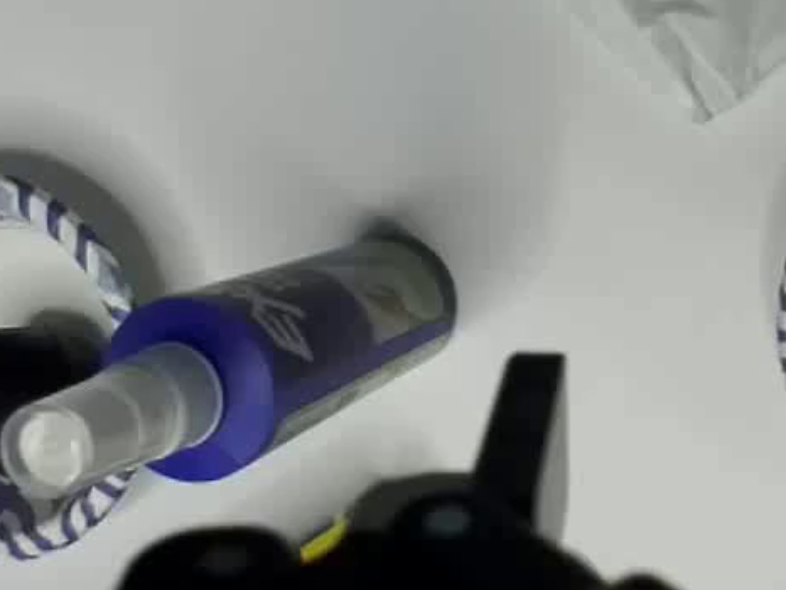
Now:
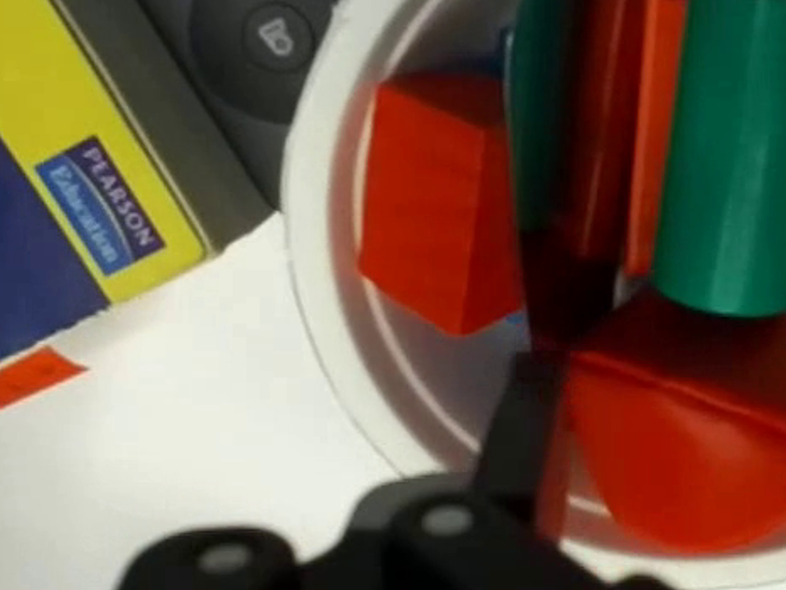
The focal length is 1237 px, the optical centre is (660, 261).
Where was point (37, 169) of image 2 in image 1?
out of view
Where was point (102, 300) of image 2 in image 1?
out of view
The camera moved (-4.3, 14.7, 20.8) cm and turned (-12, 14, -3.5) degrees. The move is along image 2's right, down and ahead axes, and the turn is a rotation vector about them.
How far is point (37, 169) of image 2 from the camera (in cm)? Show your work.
In image 1: out of view, so can't triangulate
Depth ≈ 24.2 cm
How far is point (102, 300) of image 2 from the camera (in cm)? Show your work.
In image 1: out of view, so can't triangulate
Depth ≈ 25.0 cm
